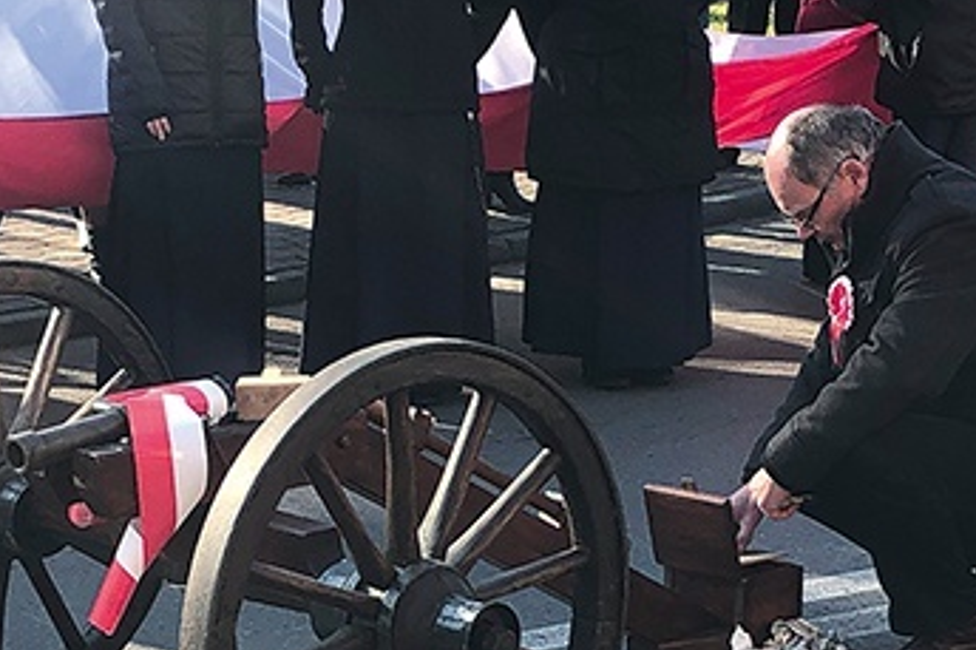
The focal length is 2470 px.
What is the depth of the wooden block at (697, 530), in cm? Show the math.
Edges: (649, 530), (738, 530)
Physical size ≈ 18.3 cm
Size in the image = 738 - 649 = 89 px
Distance = focal length * physical size / size in the image = 2470 * 18.3 / 89 = 507.9 cm
